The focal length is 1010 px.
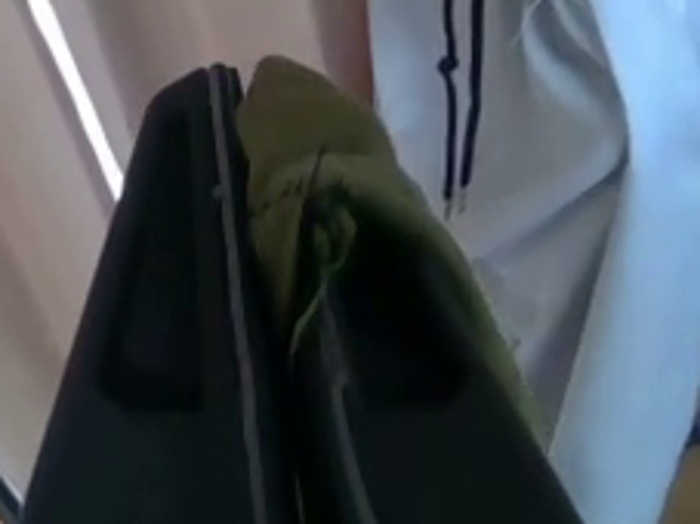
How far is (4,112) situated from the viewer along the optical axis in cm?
71.2

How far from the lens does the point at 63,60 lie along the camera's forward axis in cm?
70.0

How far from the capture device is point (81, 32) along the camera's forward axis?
68.7 cm

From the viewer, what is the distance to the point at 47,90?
2.337ft

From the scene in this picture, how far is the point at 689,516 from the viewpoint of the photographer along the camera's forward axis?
3.718 ft

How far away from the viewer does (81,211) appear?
83.6 centimetres

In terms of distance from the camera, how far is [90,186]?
812 mm

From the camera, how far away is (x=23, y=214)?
0.802 m
